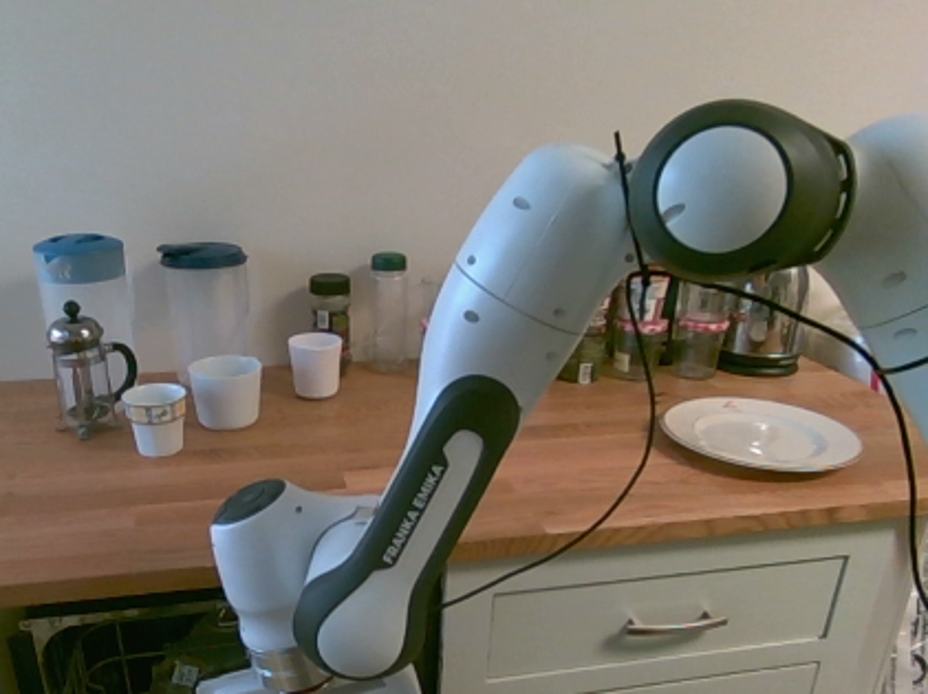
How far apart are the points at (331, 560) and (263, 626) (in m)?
0.11
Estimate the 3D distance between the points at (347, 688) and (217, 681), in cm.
12.0
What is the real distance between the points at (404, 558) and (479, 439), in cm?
10.2
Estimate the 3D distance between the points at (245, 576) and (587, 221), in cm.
38.2
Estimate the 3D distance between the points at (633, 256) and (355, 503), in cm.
30.0
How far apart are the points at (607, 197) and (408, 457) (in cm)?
21.8
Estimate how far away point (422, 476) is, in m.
0.62
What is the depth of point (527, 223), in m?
0.59
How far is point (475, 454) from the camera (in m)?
0.62
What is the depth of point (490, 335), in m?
0.62
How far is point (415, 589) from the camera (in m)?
0.64
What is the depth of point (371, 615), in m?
0.64
